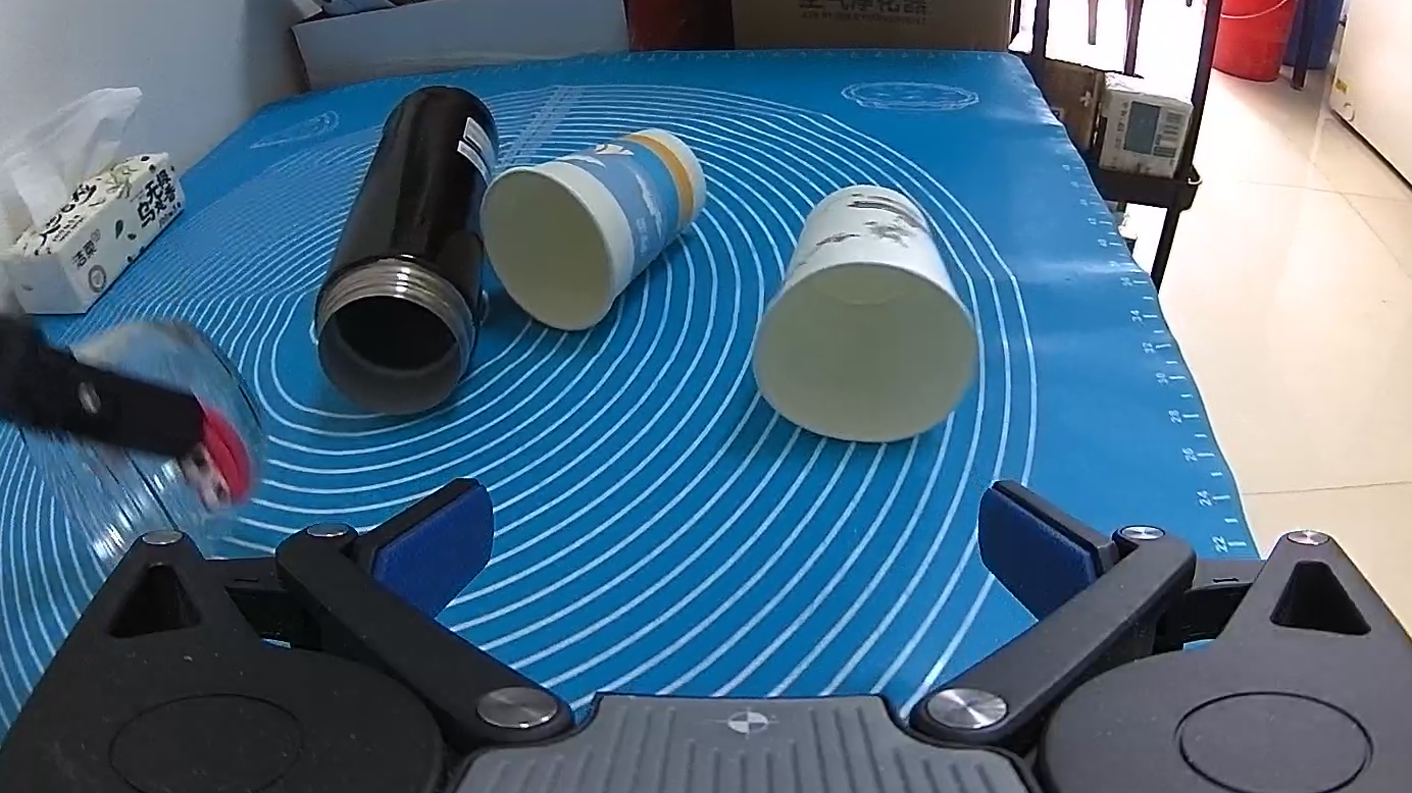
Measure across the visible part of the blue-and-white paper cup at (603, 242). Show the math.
True size: about 5.9 cm
Endpoints: (577, 152), (619, 296)
Size in the image = sqrt((619 - 577)^2 + (296 - 152)^2) = 150 px
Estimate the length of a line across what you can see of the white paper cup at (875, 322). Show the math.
True size: about 6.6 cm
Endpoints: (782, 279), (977, 369)
Size in the image = sqrt((977 - 782)^2 + (369 - 279)^2) = 215 px
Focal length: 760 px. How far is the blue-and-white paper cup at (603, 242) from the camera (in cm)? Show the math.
Depth = focal length * true size / size in the image = 760 * 5.9 / 150 = 29.9 cm
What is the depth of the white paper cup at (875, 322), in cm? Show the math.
Depth = focal length * true size / size in the image = 760 * 6.6 / 215 = 23.3 cm
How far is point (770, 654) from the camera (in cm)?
19.1
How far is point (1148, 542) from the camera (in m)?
0.086
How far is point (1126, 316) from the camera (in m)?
0.292
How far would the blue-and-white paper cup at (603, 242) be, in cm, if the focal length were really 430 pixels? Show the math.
Depth = focal length * true size / size in the image = 430 * 5.9 / 150 = 16.9 cm
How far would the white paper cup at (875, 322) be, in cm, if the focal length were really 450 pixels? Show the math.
Depth = focal length * true size / size in the image = 450 * 6.6 / 215 = 13.8 cm
